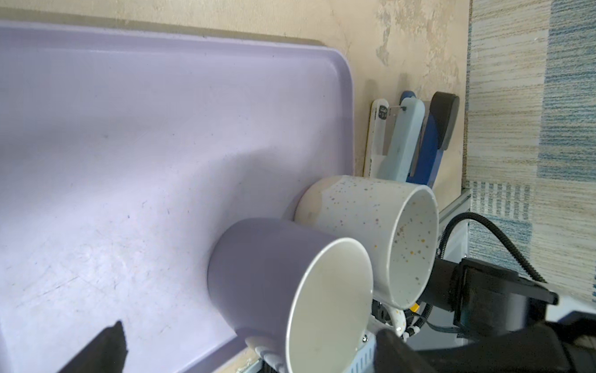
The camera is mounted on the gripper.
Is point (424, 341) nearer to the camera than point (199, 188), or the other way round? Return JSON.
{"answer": "point (199, 188)"}
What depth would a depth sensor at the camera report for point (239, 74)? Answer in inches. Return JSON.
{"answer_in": 8.6}
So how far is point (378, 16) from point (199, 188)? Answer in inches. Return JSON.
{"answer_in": 11.5}
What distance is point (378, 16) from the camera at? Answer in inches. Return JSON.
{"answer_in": 14.2}
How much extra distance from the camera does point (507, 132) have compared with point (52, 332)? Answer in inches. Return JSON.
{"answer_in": 19.7}
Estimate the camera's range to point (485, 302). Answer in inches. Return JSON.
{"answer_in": 14.5}
